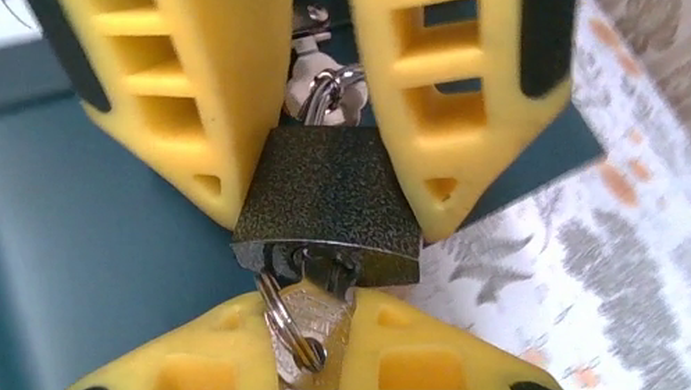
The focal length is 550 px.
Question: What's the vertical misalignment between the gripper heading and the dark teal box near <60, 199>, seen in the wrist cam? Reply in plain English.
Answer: Estimate: 0.013 m up.

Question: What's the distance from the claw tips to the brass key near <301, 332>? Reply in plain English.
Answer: 0.012 m away.

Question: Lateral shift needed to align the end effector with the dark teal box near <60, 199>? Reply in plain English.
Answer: I'd say 0.048 m left.

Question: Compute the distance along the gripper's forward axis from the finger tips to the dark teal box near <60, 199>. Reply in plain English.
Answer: 0.019 m.

